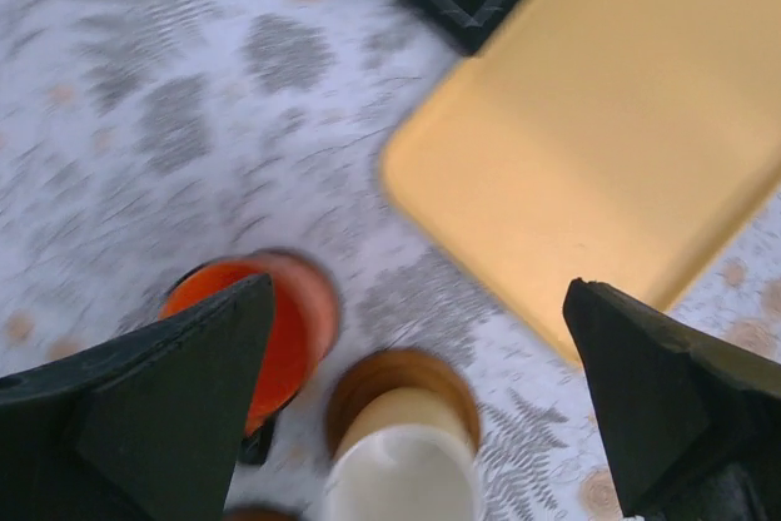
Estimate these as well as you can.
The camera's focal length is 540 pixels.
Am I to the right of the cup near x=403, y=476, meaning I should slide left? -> yes
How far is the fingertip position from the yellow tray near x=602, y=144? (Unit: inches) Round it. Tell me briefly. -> Roughly 11in.
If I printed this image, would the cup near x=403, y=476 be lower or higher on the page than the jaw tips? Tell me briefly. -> In the image, the cup near x=403, y=476 appears lower than the jaw tips.
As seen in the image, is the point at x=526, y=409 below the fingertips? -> Yes.
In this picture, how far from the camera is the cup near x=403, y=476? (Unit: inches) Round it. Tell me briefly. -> Looks like 11in.
